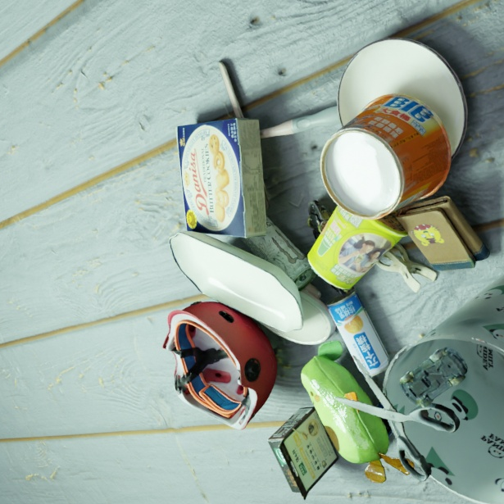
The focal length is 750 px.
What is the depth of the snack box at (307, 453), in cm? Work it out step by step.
Edges: (311, 407), (303, 498)
Real size ≈ 16.5 cm
Size in the image = √((311 − 303)² + (498 − 407)²) = 91 px
Depth = focal length × real size ÷ size in the image = 750 × 16.5 ÷ 91 = 136.0 cm
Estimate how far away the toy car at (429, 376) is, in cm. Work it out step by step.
Edges: (405, 395), (461, 357)
Real size ≈ 7.5 cm
Size in the image = √((461 − 405)² + (395 − 357)²) = 68 px
Depth = focal length × real size ÷ size in the image = 750 × 7.5 ÷ 68 = 82.7 cm
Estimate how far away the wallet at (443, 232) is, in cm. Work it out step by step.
Edges: (418, 202), (467, 267)
Real size ≈ 11.1 cm
Size in the image = √((467 − 418)² + (267 − 202)²) = 81 px
Depth = focal length × real size ÷ size in the image = 750 × 11.1 ÷ 81 = 102.8 cm
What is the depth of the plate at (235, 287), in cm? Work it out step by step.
Edges: (169, 243), (301, 310)
Real size ≈ 23.8 cm
Size in the image = √((301 − 169)² + (310 − 243)²) = 148 px
Depth = focal length × real size ÷ size in the image = 750 × 23.8 ÷ 148 = 120.6 cm
